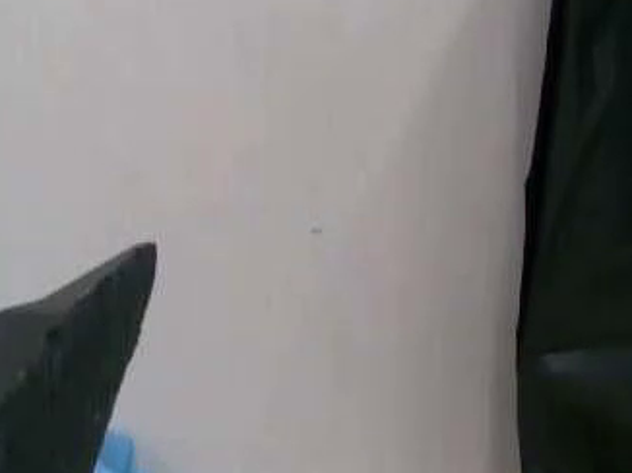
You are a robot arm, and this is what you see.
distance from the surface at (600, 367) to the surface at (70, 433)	41 centimetres
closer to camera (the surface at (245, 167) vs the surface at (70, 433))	the surface at (70, 433)
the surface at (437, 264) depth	47 centimetres
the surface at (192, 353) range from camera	47 centimetres
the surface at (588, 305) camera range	41 centimetres
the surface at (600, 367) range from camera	42 centimetres
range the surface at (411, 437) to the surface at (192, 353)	17 centimetres
